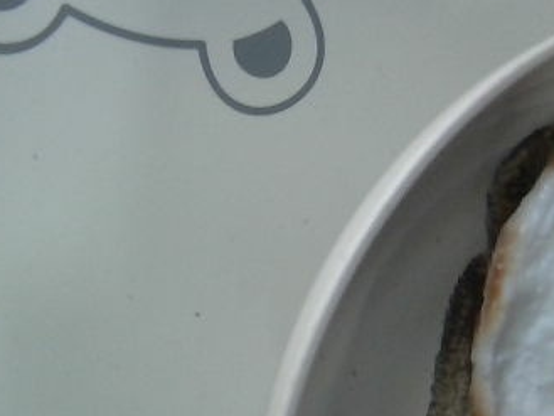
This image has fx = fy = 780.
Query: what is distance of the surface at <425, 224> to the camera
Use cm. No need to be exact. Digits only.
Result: 18
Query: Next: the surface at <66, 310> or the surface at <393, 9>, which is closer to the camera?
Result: surface at <66, 310>
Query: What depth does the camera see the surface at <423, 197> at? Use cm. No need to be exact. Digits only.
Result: 18
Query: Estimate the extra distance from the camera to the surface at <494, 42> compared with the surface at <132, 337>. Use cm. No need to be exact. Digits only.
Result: 4
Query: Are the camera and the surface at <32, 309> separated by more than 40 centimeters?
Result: no
